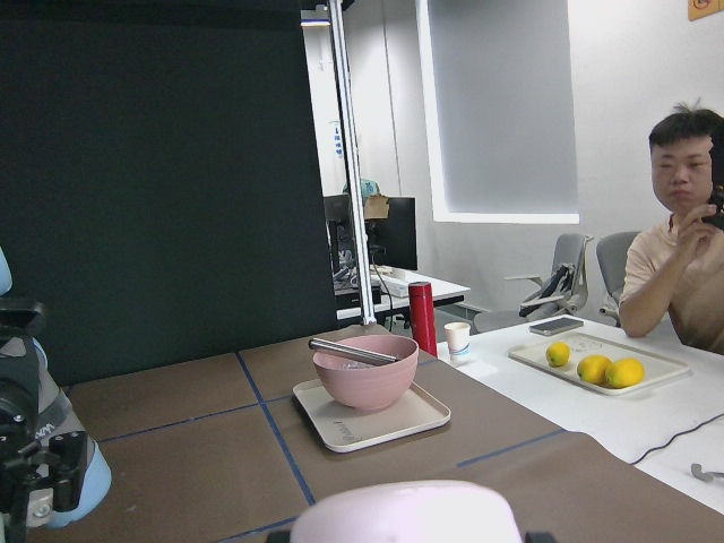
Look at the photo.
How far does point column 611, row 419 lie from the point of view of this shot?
3.3 feet
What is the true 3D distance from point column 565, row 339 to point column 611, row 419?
1.6 feet
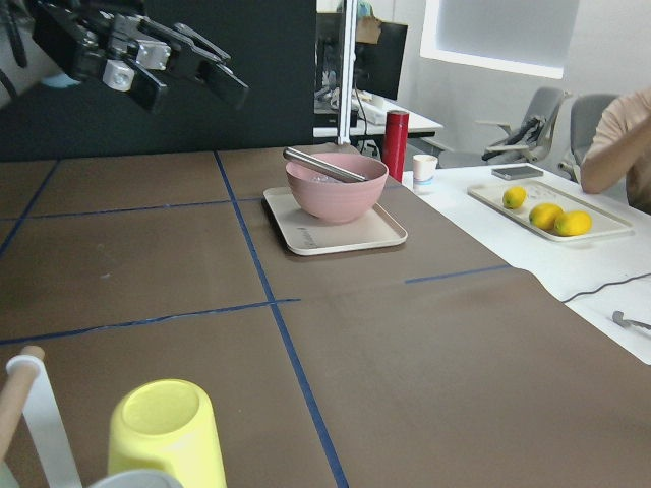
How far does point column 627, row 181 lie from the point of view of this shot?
4.6 feet
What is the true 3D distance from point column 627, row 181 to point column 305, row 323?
4.1 feet
